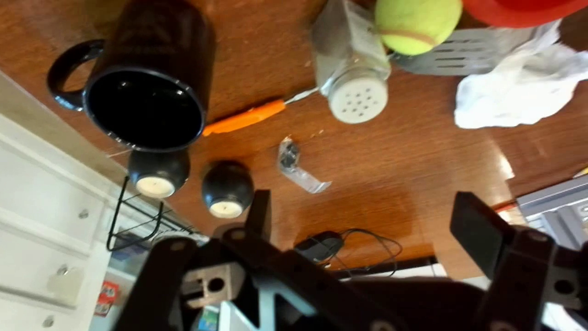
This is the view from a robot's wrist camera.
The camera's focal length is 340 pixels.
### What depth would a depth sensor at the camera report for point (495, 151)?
18.2 in.

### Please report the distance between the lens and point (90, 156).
60.9 in.

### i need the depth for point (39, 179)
54.4 in.

